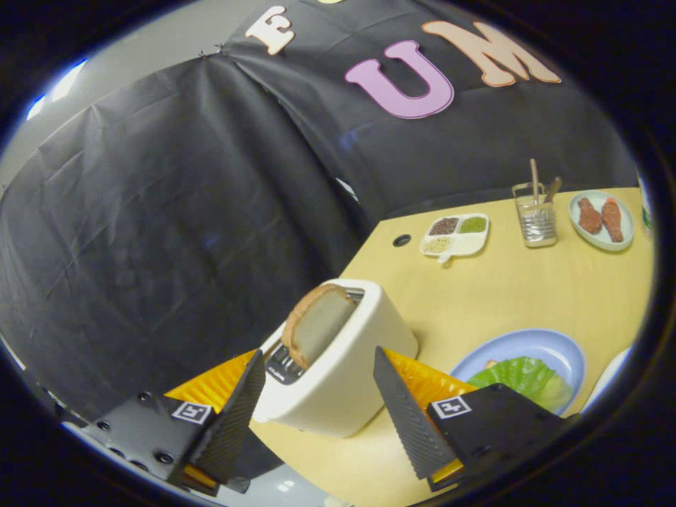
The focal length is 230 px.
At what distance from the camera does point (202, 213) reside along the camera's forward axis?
68.2cm

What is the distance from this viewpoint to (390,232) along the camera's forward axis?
0.793 metres

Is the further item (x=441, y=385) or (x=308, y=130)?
(x=308, y=130)

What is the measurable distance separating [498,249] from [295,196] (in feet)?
2.489

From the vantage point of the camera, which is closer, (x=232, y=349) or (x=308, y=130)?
(x=232, y=349)

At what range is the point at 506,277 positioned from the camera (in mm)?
349

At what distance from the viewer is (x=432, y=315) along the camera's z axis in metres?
0.394

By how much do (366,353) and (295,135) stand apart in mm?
971

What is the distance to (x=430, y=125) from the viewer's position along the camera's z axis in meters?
0.623

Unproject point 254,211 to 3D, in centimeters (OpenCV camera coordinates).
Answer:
(-30.3, -17.9, 79.5)

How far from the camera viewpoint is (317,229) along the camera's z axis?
3.137 feet

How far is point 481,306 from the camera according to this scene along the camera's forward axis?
1.111 feet

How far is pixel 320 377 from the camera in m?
0.195

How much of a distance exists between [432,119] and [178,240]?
96.5 cm

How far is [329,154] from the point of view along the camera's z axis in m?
0.913

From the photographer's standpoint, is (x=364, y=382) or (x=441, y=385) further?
(x=364, y=382)

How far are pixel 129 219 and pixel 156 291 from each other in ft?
0.966

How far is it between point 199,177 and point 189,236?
248 millimetres

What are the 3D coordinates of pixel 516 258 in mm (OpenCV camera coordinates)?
(364, 6, 365)

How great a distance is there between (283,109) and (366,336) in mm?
1072

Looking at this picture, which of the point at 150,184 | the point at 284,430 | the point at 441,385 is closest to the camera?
the point at 441,385

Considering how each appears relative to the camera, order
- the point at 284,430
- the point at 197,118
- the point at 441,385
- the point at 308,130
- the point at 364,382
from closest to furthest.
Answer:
1. the point at 441,385
2. the point at 364,382
3. the point at 284,430
4. the point at 197,118
5. the point at 308,130

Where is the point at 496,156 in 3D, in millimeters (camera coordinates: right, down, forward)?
(523, -368, 558)
